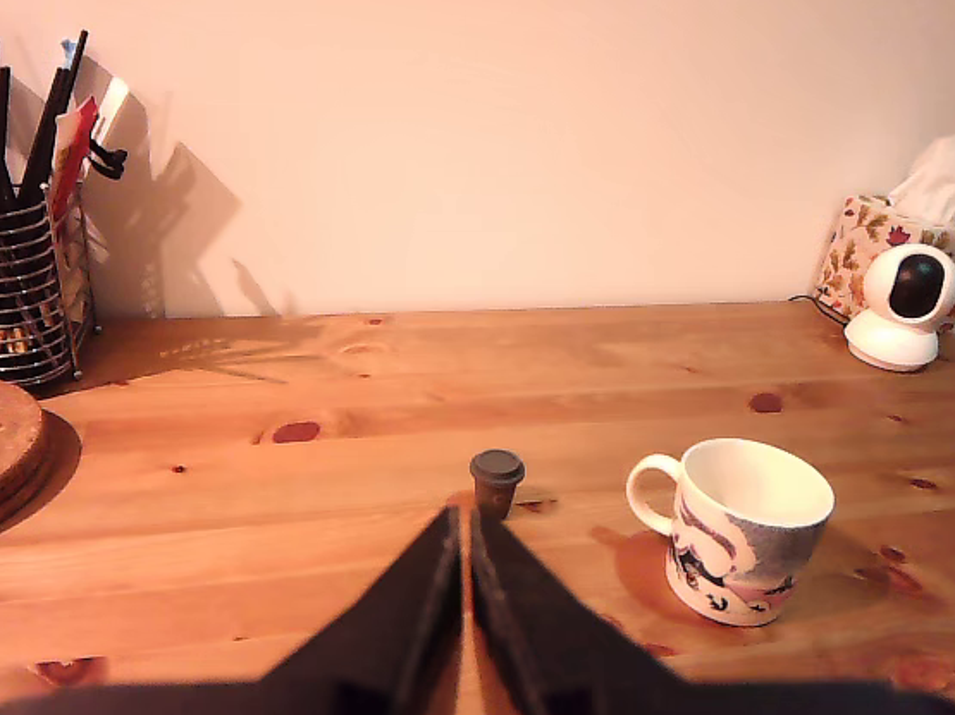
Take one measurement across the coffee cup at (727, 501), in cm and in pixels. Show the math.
Real size ≈ 10.8 cm
Opposite edges: (676, 595), (760, 442)
Size in the image = √((760 - 676)² + (595 - 442)²) = 175 px
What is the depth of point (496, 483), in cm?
50.0
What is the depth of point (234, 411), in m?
0.622
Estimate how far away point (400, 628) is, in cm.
8.7
